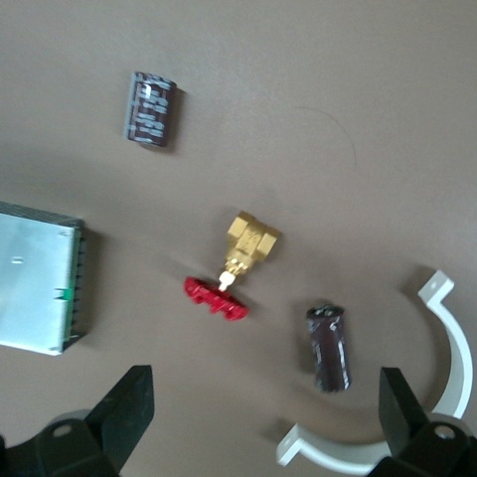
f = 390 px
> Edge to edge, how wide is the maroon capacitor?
Close to 2.5 cm.
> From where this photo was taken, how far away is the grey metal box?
I'd estimate 27.4 cm.
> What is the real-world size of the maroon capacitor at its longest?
Around 6.6 cm long.
